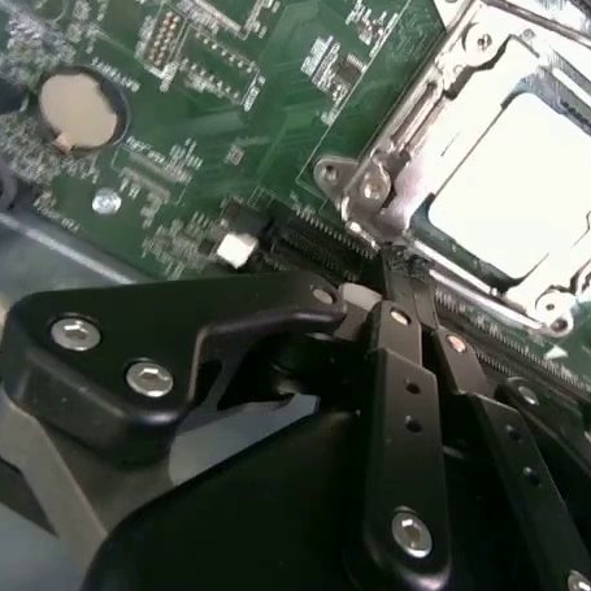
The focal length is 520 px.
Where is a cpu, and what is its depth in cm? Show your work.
Location: (526, 182)
Opposite edges: (476, 255), (578, 127)
Size in pixels = sqrt((578 - 476)^2 + (255 - 127)^2) = 164 px
True size: about 4.4 cm
Depth = focal length * true size / size in pixels = 520 * 4.4 / 164 = 14.0 cm
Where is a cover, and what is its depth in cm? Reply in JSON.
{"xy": [395, 156], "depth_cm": 14.3}
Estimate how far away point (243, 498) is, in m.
0.065
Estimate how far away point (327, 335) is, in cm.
10.8
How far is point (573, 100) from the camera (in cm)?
13.6
